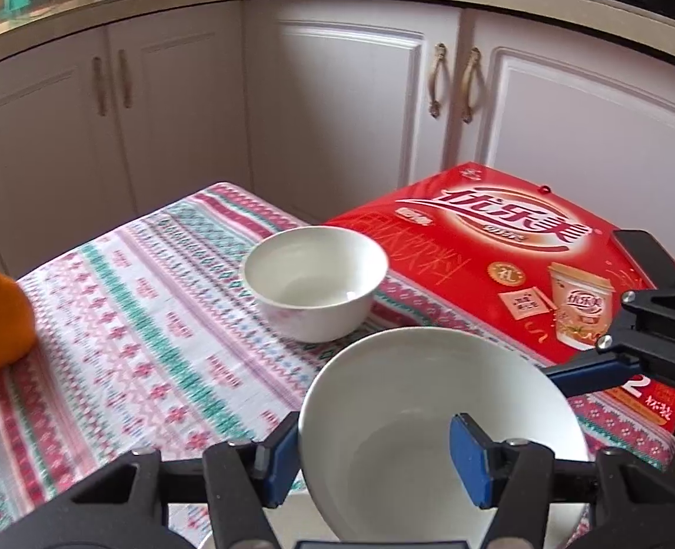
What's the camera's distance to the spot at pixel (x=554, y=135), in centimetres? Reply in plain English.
The estimated depth of the spot at pixel (x=554, y=135) from the camera is 64.3 cm.
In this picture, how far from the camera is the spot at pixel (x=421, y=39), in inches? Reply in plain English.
The camera sees the spot at pixel (x=421, y=39) at a depth of 28.1 in.
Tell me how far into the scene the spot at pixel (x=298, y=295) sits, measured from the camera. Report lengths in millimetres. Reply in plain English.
The camera sees the spot at pixel (x=298, y=295) at a depth of 376 mm.
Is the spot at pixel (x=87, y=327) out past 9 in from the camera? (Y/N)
Y
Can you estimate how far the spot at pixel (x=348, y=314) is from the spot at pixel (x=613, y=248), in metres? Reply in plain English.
The vector from the spot at pixel (x=613, y=248) to the spot at pixel (x=348, y=314) has a length of 0.395 m.
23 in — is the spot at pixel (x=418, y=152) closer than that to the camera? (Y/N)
N
